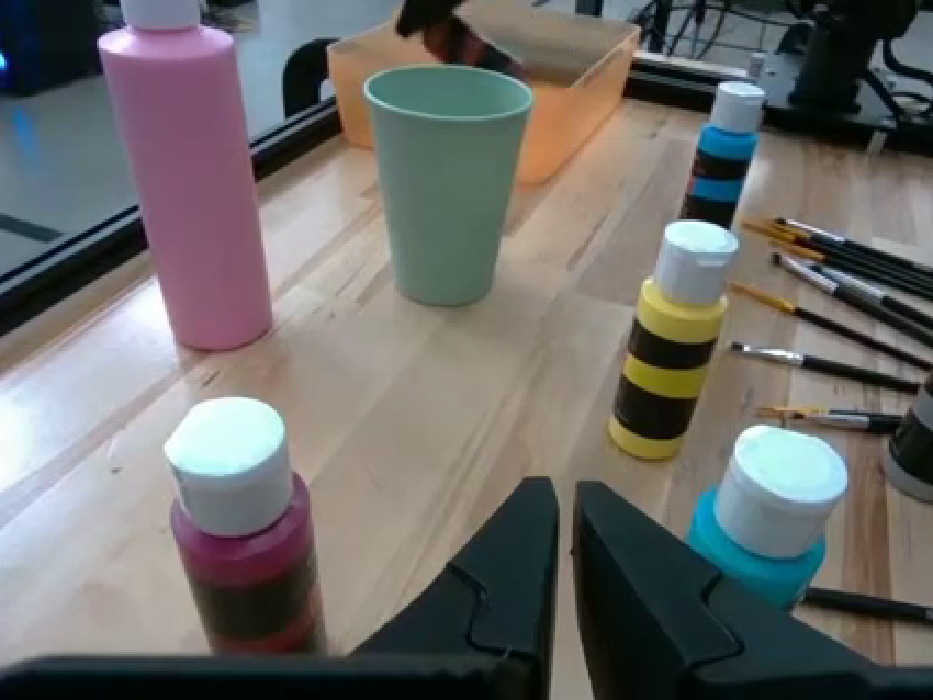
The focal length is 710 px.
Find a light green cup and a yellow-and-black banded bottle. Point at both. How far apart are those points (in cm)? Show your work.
Light green cup: at (444, 189), depth: about 34.3 cm
Yellow-and-black banded bottle: at (679, 317), depth: about 26.9 cm
Gap across the image: about 11.8 cm
Depth gap = 34.3 - 26.9 = 7.4 cm
Total distance = sqrt(gap across the image^2 + depth gap^2) = sqrt(11.8^2 + 7.4^2) = 13.9 cm
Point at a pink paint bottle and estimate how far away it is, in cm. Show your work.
Location: (167, 55)
Edge pixels: (136, 183), (249, 158)
Apparent span = sqrt((249 - 136)^2 + (183 - 158)^2) = 116 px
Real span: about 4.7 cm
Depth = focal length * real span / apparent span = 710 * 4.7 / 116 = 28.8 cm
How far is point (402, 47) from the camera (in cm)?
58.7
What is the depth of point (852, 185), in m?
0.600
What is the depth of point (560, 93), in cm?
48.6
